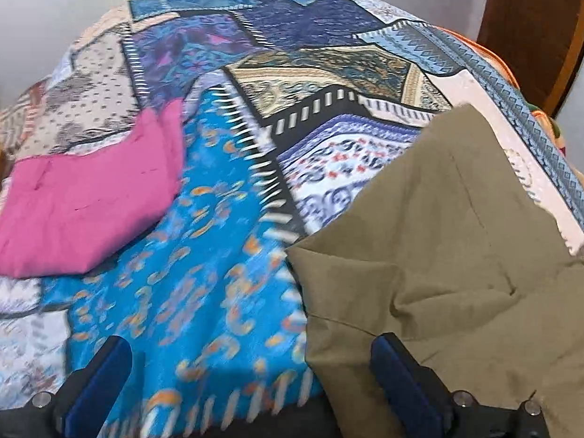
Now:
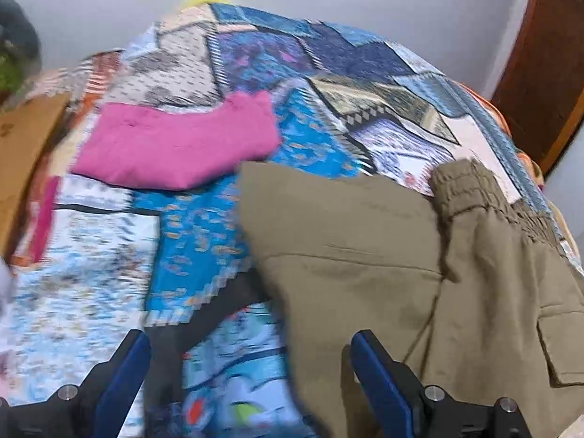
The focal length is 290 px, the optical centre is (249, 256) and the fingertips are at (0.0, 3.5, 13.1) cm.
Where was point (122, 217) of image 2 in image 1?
[32, 320]
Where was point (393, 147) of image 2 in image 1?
[344, 174]
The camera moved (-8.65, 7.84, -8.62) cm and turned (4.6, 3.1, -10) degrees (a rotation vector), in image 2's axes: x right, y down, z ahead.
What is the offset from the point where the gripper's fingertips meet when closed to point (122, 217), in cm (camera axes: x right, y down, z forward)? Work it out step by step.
Match in image 1: (32, 320)
Lens distortion: too large to triangulate
Depth ≈ 27.7 cm
Right of the camera ≈ -13.1 cm
Down from the camera ≈ -4.1 cm
Offset = (right, down, depth) - fingertips = (-13.1, -4.1, 27.7) - (0.0, 3.5, 13.1) = (-13.1, -7.6, 14.6) cm
Between the fingers? no
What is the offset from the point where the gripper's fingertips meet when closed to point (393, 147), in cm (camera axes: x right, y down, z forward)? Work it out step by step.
Match in image 1: (344, 174)
Lens distortion: too large to triangulate
Depth ≈ 23.5 cm
Right of the camera ≈ 13.6 cm
Down from the camera ≈ -10.2 cm
Offset = (right, down, depth) - fingertips = (13.6, -10.2, 23.5) - (0.0, 3.5, 13.1) = (13.6, -13.7, 10.4) cm
Between the fingers? no
